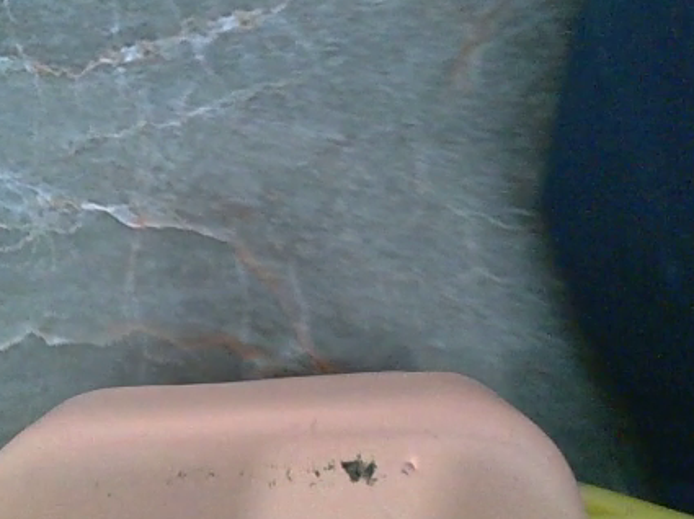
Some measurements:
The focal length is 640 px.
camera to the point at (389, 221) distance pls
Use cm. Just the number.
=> 10.5
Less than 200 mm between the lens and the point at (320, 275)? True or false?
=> true
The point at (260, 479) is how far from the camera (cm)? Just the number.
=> 6.3
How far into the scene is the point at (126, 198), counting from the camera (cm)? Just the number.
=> 9.8
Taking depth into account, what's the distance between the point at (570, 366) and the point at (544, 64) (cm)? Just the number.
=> 5.0
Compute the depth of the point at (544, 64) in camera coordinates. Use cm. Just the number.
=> 10.9
